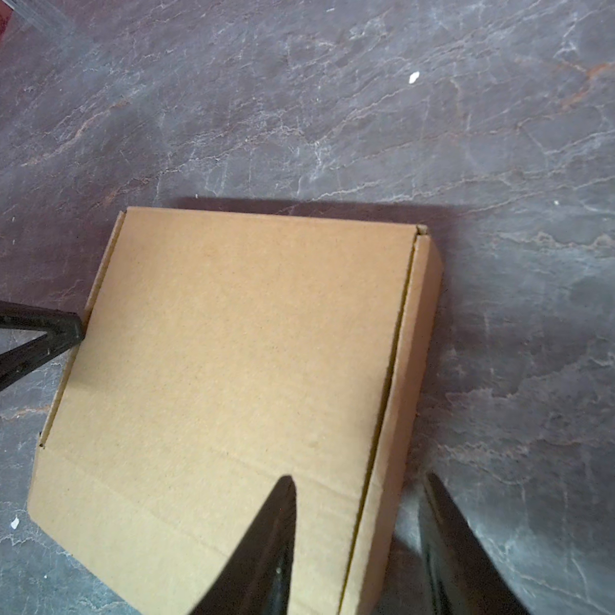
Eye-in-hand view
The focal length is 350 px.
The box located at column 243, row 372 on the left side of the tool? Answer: yes
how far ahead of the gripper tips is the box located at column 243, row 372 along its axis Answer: 65 mm
